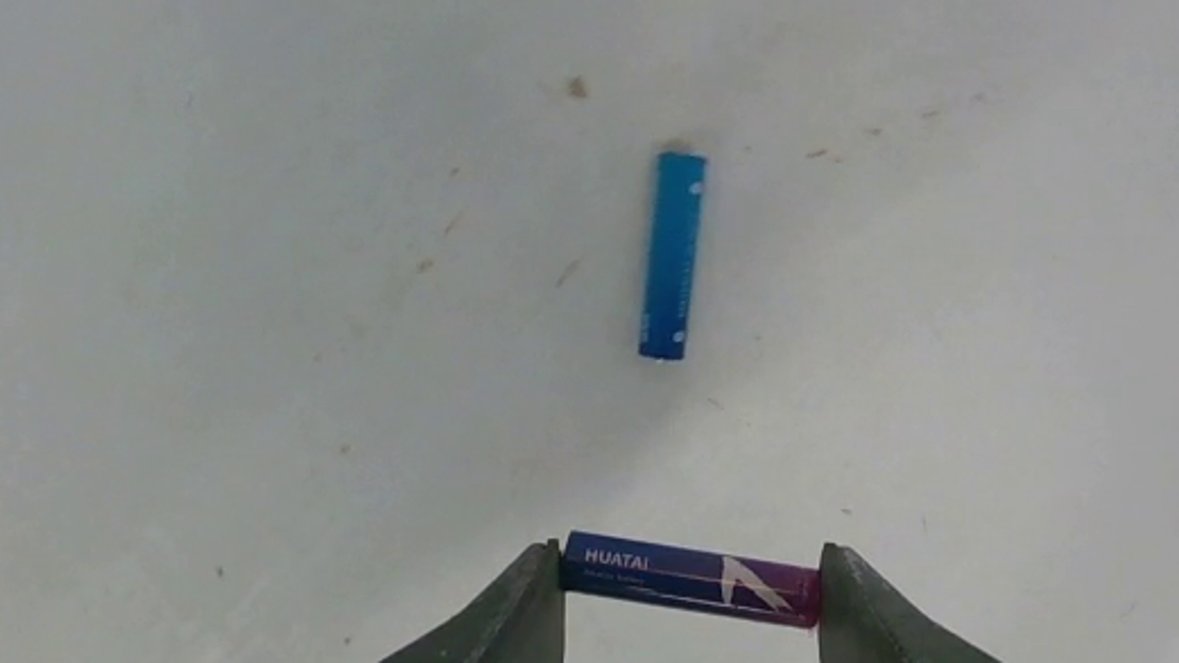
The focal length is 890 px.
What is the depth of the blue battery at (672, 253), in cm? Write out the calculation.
True size ≈ 4.3 cm
Edges: (663, 358), (682, 153)
Apparent size = sqrt((682 - 663)^2 + (358 - 153)^2) = 206 px
Distance = focal length * true size / apparent size = 890 * 4.3 / 206 = 18.6 cm
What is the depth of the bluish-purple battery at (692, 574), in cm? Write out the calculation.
True size ≈ 1.1 cm
Edges: (687, 610), (696, 550)
Apparent size = sqrt((696 - 687)^2 + (610 - 550)^2) = 61 px
Distance = focal length * true size / apparent size = 890 * 1.1 / 61 = 16.0 cm
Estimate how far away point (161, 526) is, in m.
0.173
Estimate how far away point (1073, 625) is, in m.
0.280
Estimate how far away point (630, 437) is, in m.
0.204
